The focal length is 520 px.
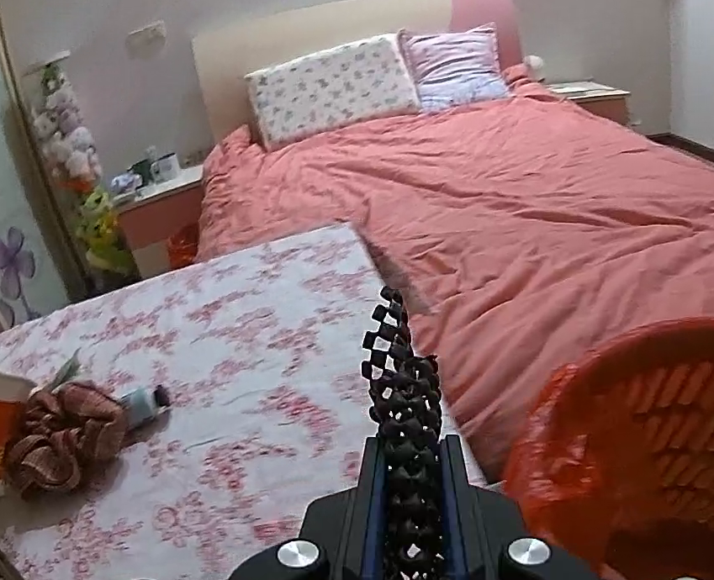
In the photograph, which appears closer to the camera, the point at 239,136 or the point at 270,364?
the point at 270,364

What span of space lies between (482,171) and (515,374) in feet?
2.85

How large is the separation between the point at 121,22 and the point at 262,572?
7.934 ft

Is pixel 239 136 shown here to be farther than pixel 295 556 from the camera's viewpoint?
Yes

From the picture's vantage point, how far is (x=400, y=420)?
0.366ft

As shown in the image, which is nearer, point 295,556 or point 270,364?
point 295,556

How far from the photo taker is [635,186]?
1111mm

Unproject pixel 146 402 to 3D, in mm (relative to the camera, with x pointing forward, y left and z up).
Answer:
(325, 144, -73)

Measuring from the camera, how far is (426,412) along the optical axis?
0.369ft

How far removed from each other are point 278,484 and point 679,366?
0.939ft

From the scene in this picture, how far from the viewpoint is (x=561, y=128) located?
159.9cm

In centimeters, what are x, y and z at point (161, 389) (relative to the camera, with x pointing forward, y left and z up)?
(33.7, 13.7, -6.7)

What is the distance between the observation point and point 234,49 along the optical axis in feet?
6.55

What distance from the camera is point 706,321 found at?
0.996ft

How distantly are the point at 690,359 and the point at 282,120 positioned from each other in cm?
187.5

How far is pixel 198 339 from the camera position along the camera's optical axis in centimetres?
41.2

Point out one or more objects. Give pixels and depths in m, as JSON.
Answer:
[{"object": "bed", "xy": [584, 216], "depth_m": 1.029}, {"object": "small tube", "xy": [147, 405], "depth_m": 0.325}, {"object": "brown scrunched cloth", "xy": [59, 430], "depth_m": 0.297}]

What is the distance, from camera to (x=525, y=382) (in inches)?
25.21
